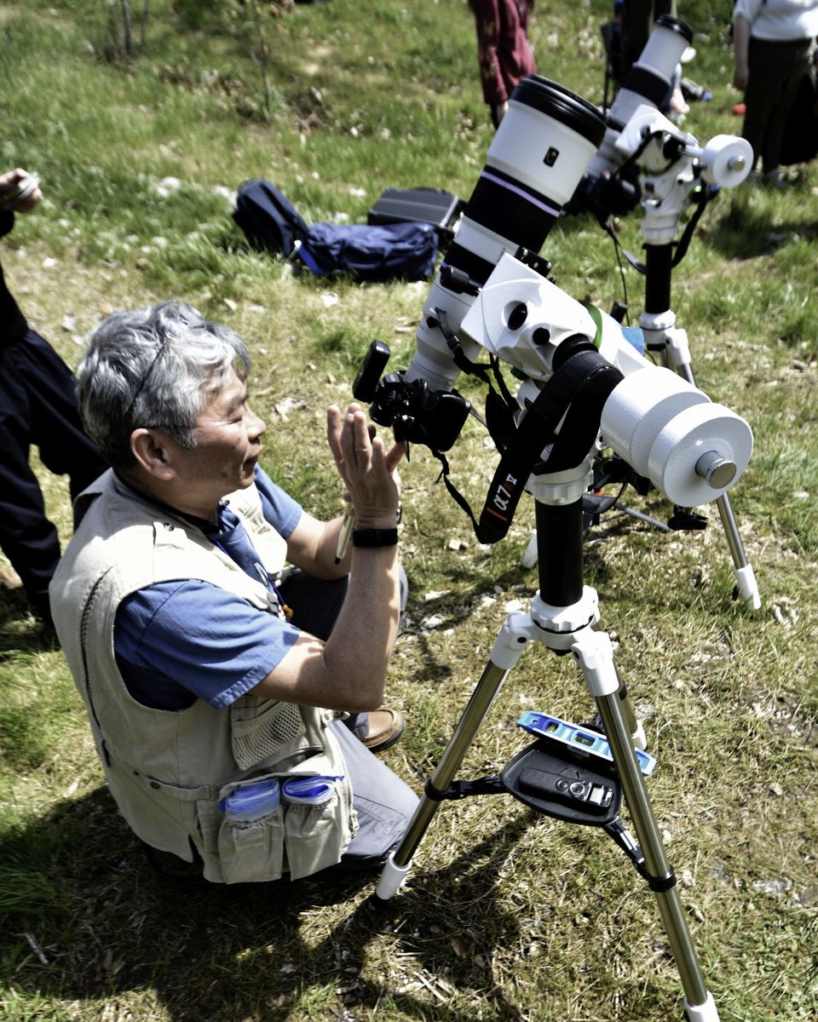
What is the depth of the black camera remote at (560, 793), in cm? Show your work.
Edge pixels: (517, 779), (612, 802)
Physical span ≈ 25.8 cm
Span in pixels = √((612 - 517)² + (802 - 779)²) = 98 px
Focal length ≈ 800 px
Depth = focal length · physical span / span in pixels = 800 · 25.8 / 98 = 210.6 cm
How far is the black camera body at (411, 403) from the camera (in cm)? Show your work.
Edge pixels: (360, 371), (457, 438)
Physical span ≈ 27.1 cm
Span in pixels = √((457 - 360)² + (438 - 371)²) = 118 px
Depth = focal length · physical span / span in pixels = 800 · 27.1 / 118 = 183.7 cm
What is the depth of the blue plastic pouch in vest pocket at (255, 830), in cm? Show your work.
Edge pixels: (247, 782), (254, 882)
Physical span ≈ 27.4 cm
Span in pixels = √((254 - 247)² + (882 - 782)²) = 100 px
Depth = focal length · physical span / span in pixels = 800 · 27.4 / 100 = 219.2 cm
